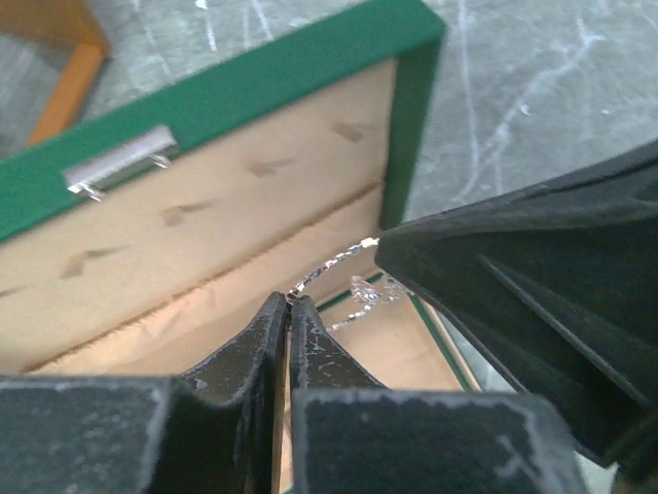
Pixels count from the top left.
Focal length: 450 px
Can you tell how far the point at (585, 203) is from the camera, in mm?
The point at (585, 203) lies at roughly 91 mm from the camera.

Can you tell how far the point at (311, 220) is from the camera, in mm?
The point at (311, 220) lies at roughly 247 mm from the camera.

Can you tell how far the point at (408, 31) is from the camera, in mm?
The point at (408, 31) lies at roughly 150 mm from the camera.

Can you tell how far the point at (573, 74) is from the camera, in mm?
The point at (573, 74) lies at roughly 418 mm from the camera.

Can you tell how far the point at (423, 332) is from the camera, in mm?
The point at (423, 332) lies at roughly 299 mm from the camera.

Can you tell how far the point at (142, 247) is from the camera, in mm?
The point at (142, 247) lies at roughly 189 mm from the camera.

